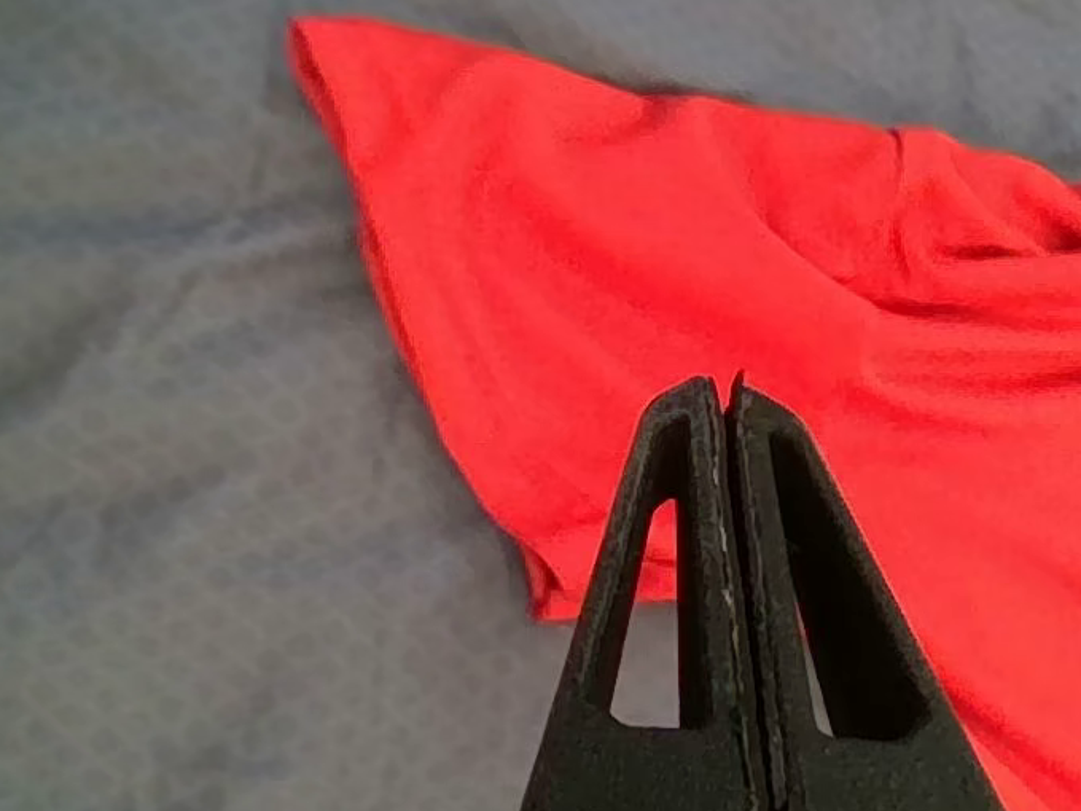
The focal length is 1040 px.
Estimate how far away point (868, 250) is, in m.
0.281
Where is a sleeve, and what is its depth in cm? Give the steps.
Location: (588, 211)
Opposite edges: (506, 530), (600, 83)
Apparent size = sqrt((600 - 506)^2 + (530 - 83)^2) = 457 px
True size ≈ 11.7 cm
Distance from the camera = focal length * true size / apparent size = 1040 * 11.7 / 457 = 26.6 cm
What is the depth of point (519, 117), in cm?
24.9
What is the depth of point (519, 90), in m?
0.251
